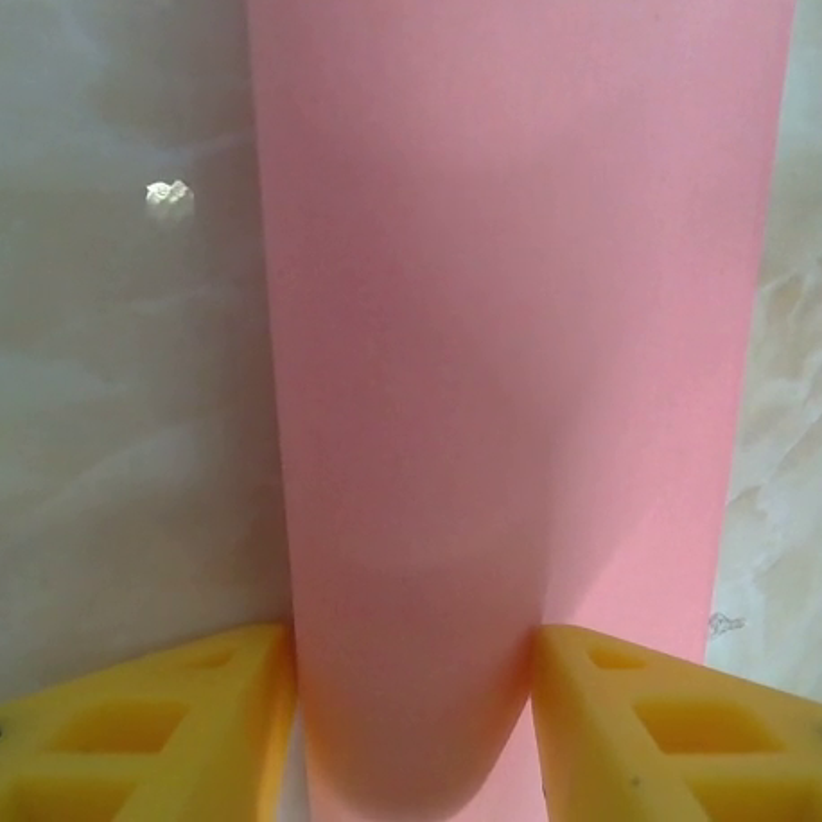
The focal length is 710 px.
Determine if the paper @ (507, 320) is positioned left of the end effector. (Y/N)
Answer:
N
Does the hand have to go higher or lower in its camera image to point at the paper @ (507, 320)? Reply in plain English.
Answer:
Up, in its own frame.
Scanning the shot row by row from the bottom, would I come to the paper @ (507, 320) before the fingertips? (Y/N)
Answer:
N.
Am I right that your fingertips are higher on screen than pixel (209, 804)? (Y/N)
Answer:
Y.
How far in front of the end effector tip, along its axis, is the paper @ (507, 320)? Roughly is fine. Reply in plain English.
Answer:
Roughly 11 mm.
